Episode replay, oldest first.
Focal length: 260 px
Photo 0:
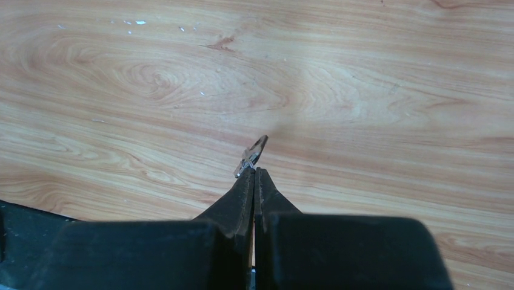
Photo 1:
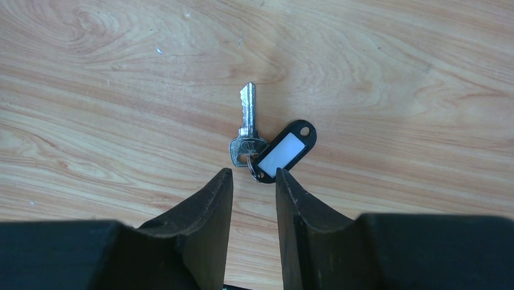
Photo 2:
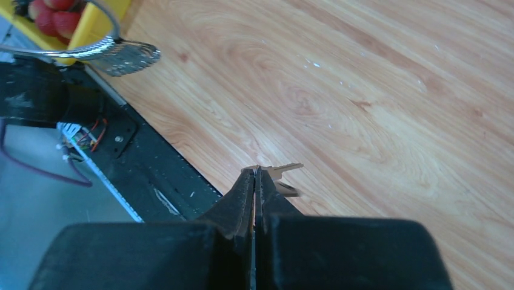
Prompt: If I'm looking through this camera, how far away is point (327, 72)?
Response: 12.5 inches

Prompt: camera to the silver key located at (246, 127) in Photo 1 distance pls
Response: 6.3 inches

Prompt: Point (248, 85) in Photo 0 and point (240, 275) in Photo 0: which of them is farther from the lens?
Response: point (248, 85) in Photo 0

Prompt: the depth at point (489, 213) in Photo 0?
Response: 8.1 inches

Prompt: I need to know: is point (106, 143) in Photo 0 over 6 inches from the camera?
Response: yes

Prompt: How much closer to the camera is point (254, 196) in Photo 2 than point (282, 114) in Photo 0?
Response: 4.5 inches

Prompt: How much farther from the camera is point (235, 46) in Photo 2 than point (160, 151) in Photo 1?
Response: 7.7 inches

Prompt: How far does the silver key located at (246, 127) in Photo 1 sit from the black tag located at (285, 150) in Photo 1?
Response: 1.1 inches

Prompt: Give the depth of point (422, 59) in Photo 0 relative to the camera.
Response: 7.4 inches

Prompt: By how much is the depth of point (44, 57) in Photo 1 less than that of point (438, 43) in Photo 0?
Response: 1.4 inches

